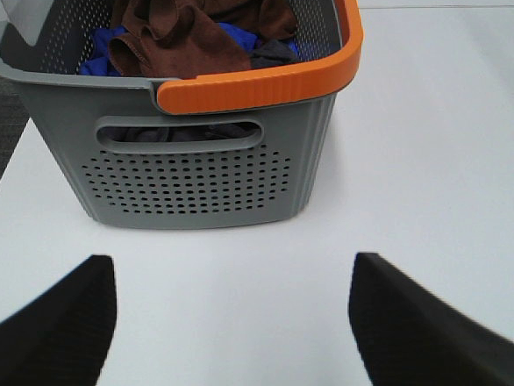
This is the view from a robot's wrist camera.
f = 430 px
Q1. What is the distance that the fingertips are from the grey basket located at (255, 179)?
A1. Something like 9.5 inches.

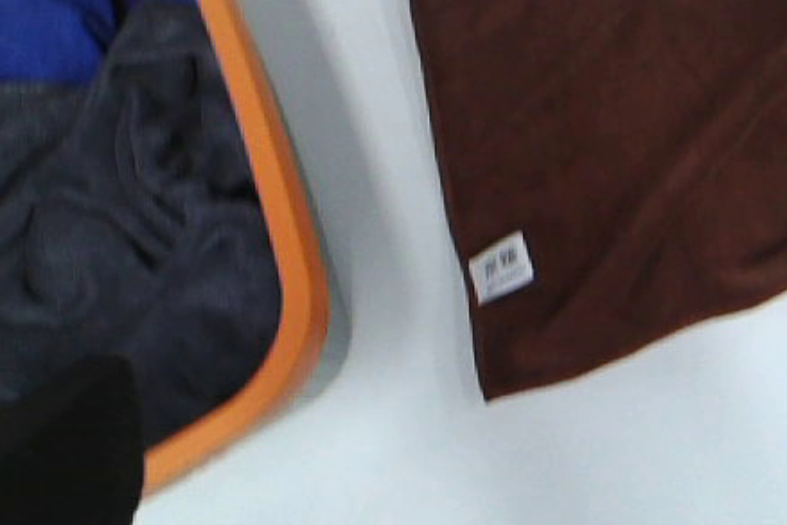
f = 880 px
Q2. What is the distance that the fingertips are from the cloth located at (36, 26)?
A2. Something like 15.3 inches.

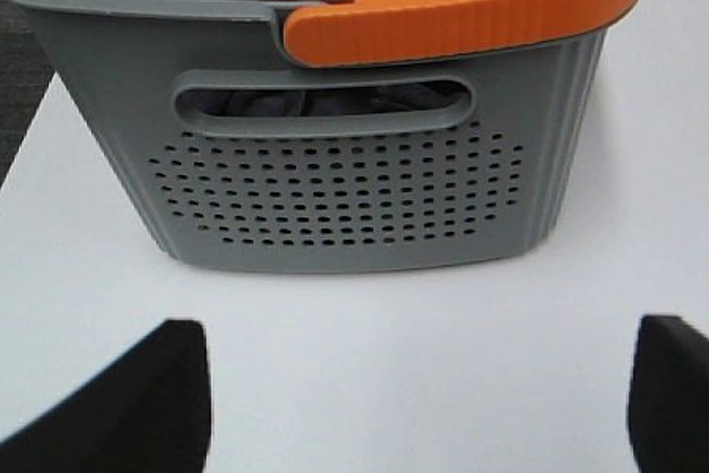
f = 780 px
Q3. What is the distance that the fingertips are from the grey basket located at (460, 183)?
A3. Something like 9.5 inches.

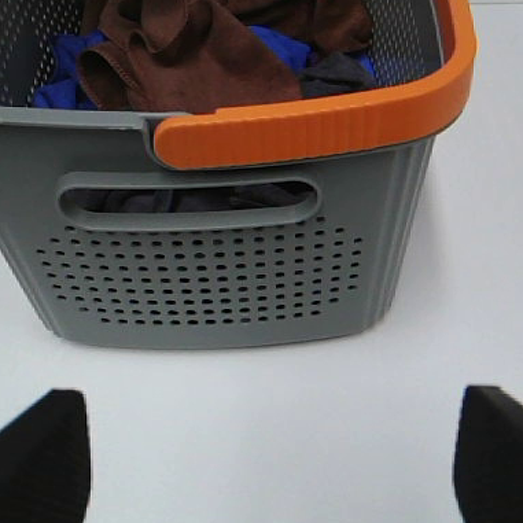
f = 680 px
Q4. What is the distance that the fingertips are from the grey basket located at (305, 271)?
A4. Something like 9.5 inches.

